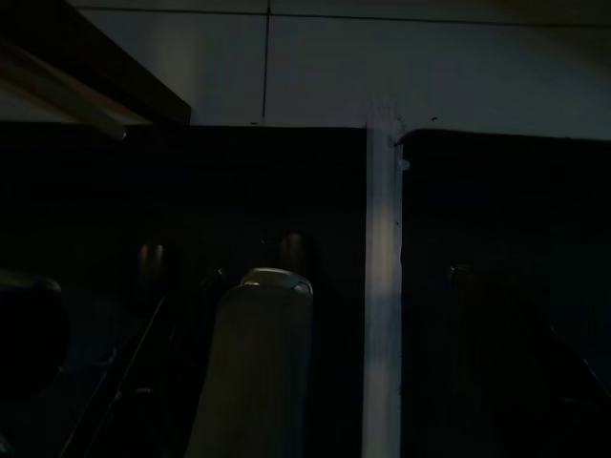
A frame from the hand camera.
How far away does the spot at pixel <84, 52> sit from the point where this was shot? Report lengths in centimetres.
Roughly 36.3 centimetres from the viewpoint.
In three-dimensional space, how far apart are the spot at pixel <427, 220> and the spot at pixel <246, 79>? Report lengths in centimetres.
Approximately 37.3 centimetres.
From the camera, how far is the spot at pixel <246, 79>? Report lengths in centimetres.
Depth: 62.5 centimetres.
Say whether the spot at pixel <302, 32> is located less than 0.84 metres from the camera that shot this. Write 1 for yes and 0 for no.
1
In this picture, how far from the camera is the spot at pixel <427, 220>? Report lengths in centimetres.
I'd say 60.9 centimetres.
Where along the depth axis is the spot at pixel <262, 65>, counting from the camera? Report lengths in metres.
About 0.624 metres.
